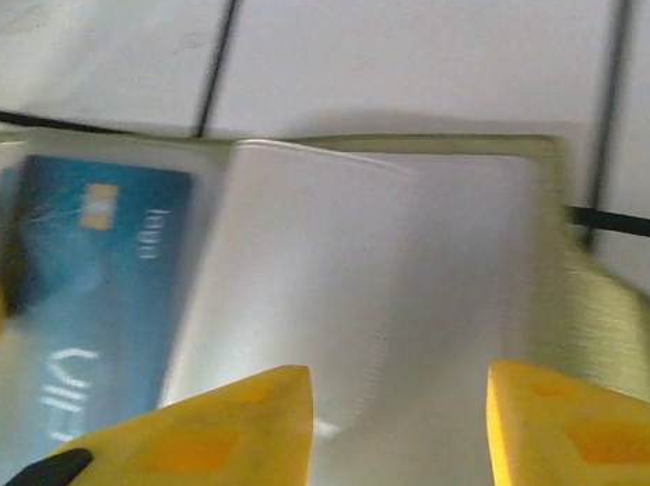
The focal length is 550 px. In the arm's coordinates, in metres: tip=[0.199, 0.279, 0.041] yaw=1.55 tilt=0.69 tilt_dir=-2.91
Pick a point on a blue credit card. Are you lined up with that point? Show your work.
Blue credit card: at (85, 247)
Spot straight below the gripper: (417, 379)
Offset right in the image ≈ -0.079 m
Offset up in the image ≈ 0.030 m
Image right, in the arm's axes = (cos(yaw), sin(yaw)) = (cos(1.55), sin(1.55)) = (0.021, 1.000)
Image up, in the arm's axes = (-sin(yaw), cos(yaw)) = (-1.000, 0.021)
Move = offset right × image right + offset up × image up = -0.079 × (0.021, 1.000) + 0.030 × (-1.000, 0.021) = (-0.032, -0.078) m
Target = tip + move = (0.199, 0.279) + (-0.032, -0.078) = (0.167, 0.201) m
Length of the move = √((-0.032)² + (-0.078)²) = 0.084 m
Lined up (within 0.02 m)? 0.084 ≥ 0.02, so no
